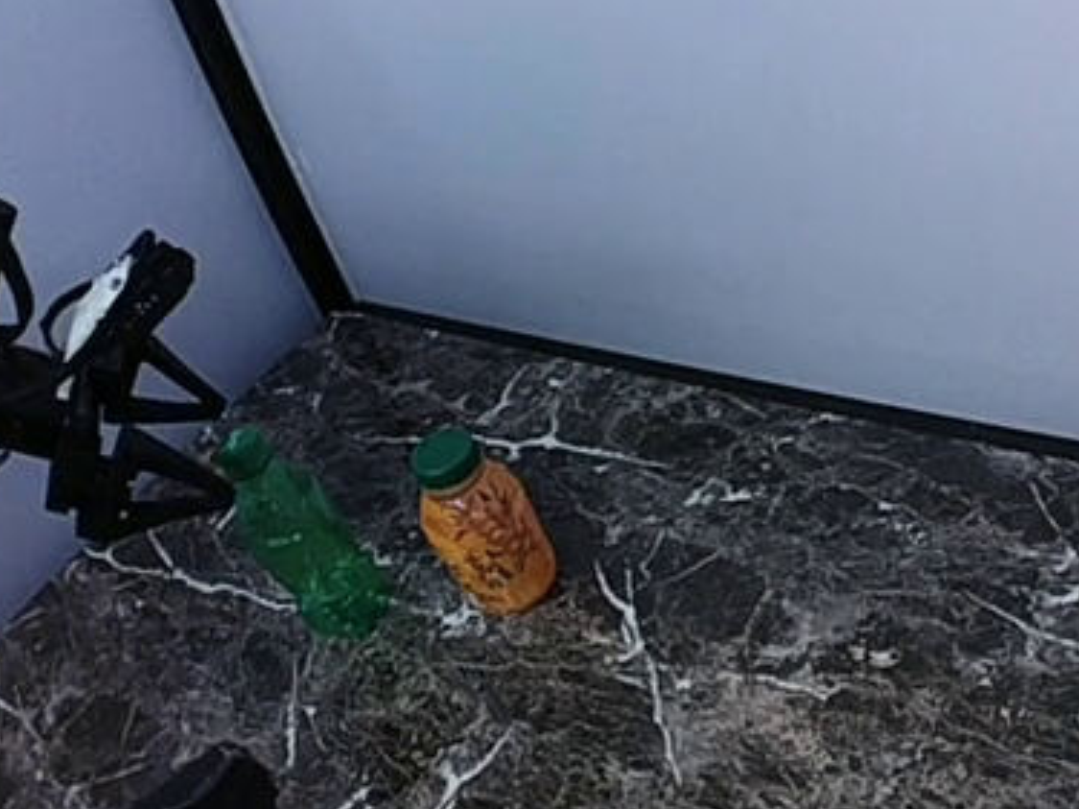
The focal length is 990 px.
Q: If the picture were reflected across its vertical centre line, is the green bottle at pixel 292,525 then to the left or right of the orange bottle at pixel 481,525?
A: right
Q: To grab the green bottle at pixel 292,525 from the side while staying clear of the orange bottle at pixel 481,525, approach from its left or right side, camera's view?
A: left
